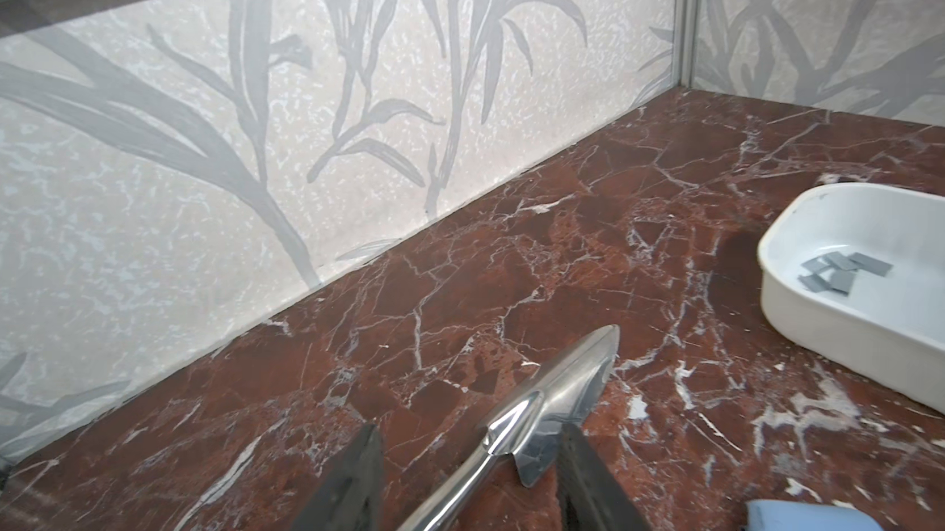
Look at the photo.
Measuring in pixels up from the bottom edge of the photo, is the metal server at (x=562, y=389) at a lesser height than the staples at (x=836, y=274)? -> Yes
Which way would a fan aimed from the staples at (x=836, y=274) at the metal server at (x=562, y=389) push the air, right or left as seen by the camera? -> Left
Cutting the photo along a vertical line between the metal server at (x=562, y=389) and the staples at (x=836, y=274), which half, right or left, would the staples at (x=836, y=274) end up in? -> Right
